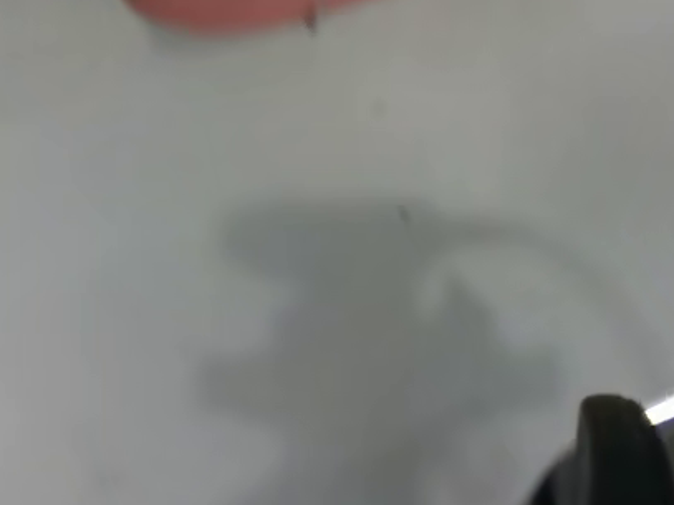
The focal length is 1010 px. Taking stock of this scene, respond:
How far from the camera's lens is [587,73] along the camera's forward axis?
462 millimetres

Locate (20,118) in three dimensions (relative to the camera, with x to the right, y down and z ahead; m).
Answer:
(-0.142, -0.061, 0.472)

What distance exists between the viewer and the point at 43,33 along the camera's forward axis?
470 millimetres

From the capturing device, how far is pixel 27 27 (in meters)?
0.470

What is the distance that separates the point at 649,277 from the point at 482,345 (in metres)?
0.084

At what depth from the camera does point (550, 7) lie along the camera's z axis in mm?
462

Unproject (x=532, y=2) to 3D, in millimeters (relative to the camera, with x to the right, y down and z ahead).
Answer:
(90, -116, 462)

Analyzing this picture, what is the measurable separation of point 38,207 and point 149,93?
0.072 meters

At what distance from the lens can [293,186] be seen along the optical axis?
18.45 inches

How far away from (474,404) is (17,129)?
243 millimetres

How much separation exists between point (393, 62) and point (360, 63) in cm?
1.5

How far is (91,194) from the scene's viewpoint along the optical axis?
0.472m

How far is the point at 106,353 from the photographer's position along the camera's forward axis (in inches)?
18.66

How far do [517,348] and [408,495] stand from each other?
3.35 inches

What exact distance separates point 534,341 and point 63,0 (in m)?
0.265

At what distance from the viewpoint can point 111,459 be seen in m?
0.476

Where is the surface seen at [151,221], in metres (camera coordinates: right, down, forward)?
(-0.084, -0.014, 0.471)

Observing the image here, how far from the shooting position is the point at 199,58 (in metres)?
0.468
